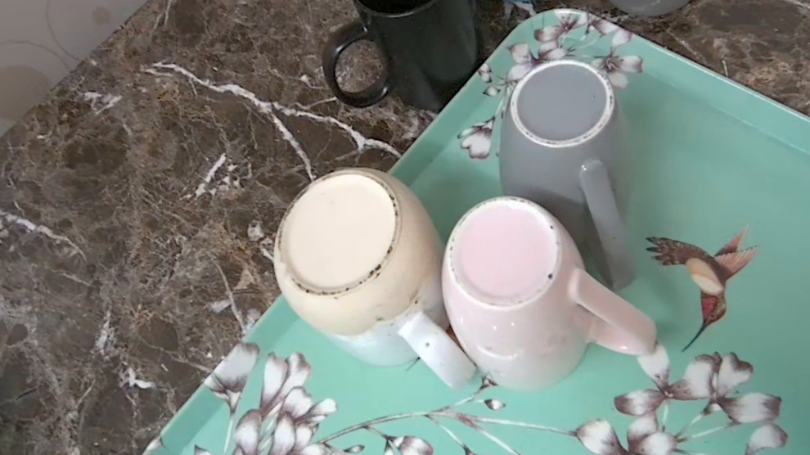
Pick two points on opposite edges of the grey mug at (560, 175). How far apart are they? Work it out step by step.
True size ≈ 6.7 cm
Opposite edges: (501, 179), (627, 171)
Apparent size = √((627 − 501)² + (179 − 171)²) = 126 px
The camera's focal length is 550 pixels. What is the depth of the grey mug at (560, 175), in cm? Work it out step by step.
Depth = focal length × true size ÷ apparent size = 550 × 6.7 ÷ 126 = 29.2 cm
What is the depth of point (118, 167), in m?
0.471
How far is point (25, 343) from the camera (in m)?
0.414
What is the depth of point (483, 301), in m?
0.242
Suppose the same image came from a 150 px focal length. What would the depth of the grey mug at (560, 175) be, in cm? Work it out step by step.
Depth = focal length × true size ÷ apparent size = 150 × 6.7 ÷ 126 = 8.0 cm
